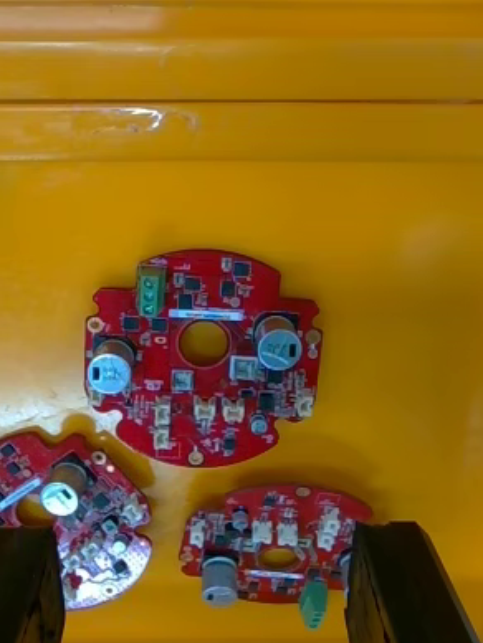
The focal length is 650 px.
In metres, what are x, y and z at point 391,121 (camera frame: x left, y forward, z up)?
(-0.037, 0.159, 0.050)

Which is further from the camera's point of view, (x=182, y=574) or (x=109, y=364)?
(x=182, y=574)

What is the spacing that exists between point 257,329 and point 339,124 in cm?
10.6

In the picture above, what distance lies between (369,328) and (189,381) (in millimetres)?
74

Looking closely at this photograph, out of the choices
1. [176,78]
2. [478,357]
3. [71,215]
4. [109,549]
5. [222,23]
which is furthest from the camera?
[109,549]

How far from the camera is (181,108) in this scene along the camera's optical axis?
0.508ft

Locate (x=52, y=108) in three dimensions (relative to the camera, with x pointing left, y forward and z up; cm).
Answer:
(4.7, 15.3, 5.2)

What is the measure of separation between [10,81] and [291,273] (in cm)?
13.1

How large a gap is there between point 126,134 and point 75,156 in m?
0.015

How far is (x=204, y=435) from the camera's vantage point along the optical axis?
26.8 centimetres

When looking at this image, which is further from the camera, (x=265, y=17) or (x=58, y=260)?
(x=58, y=260)

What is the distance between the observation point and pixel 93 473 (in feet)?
0.936

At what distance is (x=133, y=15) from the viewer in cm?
18.6

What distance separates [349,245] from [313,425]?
84 mm

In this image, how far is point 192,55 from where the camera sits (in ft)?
0.487

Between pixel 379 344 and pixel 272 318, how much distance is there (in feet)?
0.161

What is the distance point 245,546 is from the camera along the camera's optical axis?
305 mm

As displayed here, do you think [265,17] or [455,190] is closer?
[265,17]

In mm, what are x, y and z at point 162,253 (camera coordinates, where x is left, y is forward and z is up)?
(30, 243, 26)

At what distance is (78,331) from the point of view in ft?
0.848

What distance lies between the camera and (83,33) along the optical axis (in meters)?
0.153

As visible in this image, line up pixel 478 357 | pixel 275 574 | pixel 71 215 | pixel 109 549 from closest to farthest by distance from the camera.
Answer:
1. pixel 71 215
2. pixel 478 357
3. pixel 109 549
4. pixel 275 574

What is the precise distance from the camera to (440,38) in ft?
0.492
